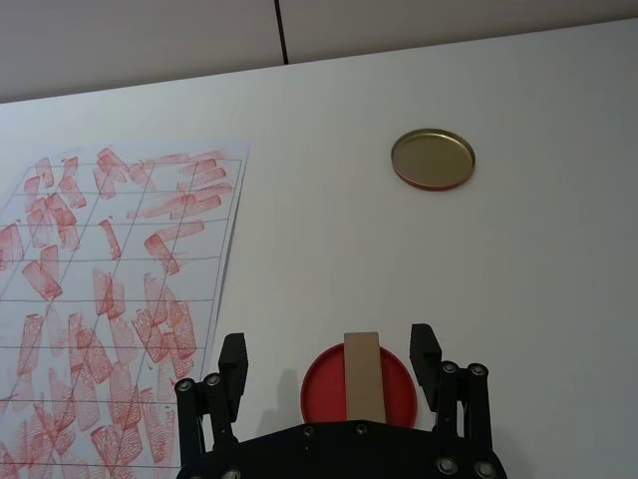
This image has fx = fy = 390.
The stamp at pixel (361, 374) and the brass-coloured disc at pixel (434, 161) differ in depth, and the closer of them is the stamp.
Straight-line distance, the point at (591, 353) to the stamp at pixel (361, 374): 14 cm.
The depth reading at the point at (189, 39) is 38 cm.
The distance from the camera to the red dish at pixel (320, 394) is 23 cm.
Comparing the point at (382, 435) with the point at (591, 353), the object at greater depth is the point at (591, 353).
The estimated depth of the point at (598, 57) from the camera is 37 cm.
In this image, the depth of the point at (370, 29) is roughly 39 cm.
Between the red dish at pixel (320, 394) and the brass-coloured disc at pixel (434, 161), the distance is 20 cm.
